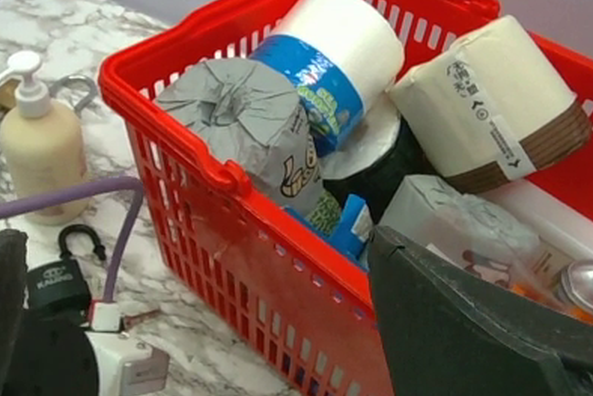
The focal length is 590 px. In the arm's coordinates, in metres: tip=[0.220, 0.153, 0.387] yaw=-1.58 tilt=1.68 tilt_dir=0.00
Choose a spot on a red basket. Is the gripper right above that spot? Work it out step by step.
Red basket: at (286, 292)
Where the gripper would land: below the picture
Error right in the picture ≈ 0.062 m
Error up in the picture ≈ 0.138 m
Picture right, in the arm's axes = (cos(yaw), sin(yaw)) = (cos(-1.58), sin(-1.58)) = (-0.009, -1.000)
Picture up, in the arm's axes = (-sin(yaw), cos(yaw)) = (1.000, -0.009)
Move = error right × picture right + error up × picture up = 0.062 × (-0.009, -1.000) + 0.138 × (1.000, -0.009) = (0.137, -0.063) m
New position = tip + move = (0.220, 0.153) + (0.137, -0.063) = (0.357, 0.090) m
Distance to move = √(0.137² + (-0.063)²) = 0.151 m
Lined up (within 0.02 m)? 0.151 ≥ 0.02, so no
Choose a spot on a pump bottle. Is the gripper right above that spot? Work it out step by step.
Pump bottle: at (39, 136)
Where the gripper would land: below the picture
Error right in the picture ≈ -0.150 m
Error up in the picture ≈ 0.321 m
Picture right, in the arm's axes = (cos(yaw), sin(yaw)) = (cos(-1.58), sin(-1.58)) = (-0.009, -1.000)
Picture up, in the arm's axes = (-sin(yaw), cos(yaw)) = (1.000, -0.009)
Move = error right × picture right + error up × picture up = -0.150 × (-0.009, -1.000) + 0.321 × (1.000, -0.009) = (0.322, 0.147) m
New position = tip + move = (0.220, 0.153) + (0.322, 0.147) = (0.542, 0.300) m
Distance to move = √(0.322² + 0.147²) = 0.354 m
Lined up (within 0.02 m)? 0.354 ≥ 0.02, so no
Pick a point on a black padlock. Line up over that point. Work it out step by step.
Black padlock: at (59, 292)
Where the gripper would land: below the picture
Error right in the picture ≈ -0.125 m
Error up in the picture ≈ 0.215 m
Picture right, in the arm's axes = (cos(yaw), sin(yaw)) = (cos(-1.58), sin(-1.58)) = (-0.009, -1.000)
Picture up, in the arm's axes = (-sin(yaw), cos(yaw)) = (1.000, -0.009)
Move = error right × picture right + error up × picture up = -0.125 × (-0.009, -1.000) + 0.215 × (1.000, -0.009) = (0.216, 0.123) m
New position = tip + move = (0.220, 0.153) + (0.216, 0.123) = (0.436, 0.276) m
Distance to move = √(0.216² + 0.123²) = 0.249 m
Already lined up (within 0.02 m)? 0.249 ≥ 0.02, so no
